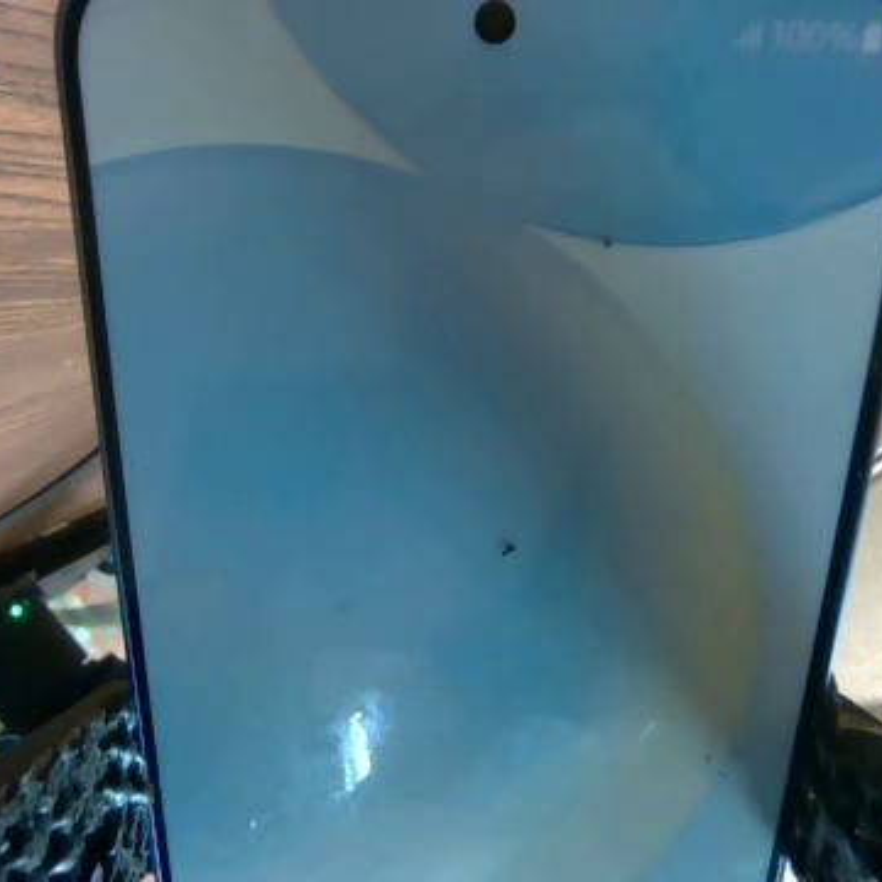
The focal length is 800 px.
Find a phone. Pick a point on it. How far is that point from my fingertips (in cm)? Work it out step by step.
Where the fingertips would meet: pixel (477, 724), depth ≈ 9.5 cm
Phone: pixel (496, 233), depth ≈ 7.1 cm
Ahead = object depth - fingertip depth = 7.1 - 9.5 = -2.4 cm
Right of the fingertips ≈ 0.2 cm
Down from the fingertips ≈ -5.2 cm
Distance = √(ahead² + right² + down²) = √((-2.4)² + 0.2² + (-5.2)²) = 5.7 cm
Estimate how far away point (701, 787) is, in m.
0.09
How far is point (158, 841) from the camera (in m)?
0.09
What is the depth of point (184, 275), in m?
0.07
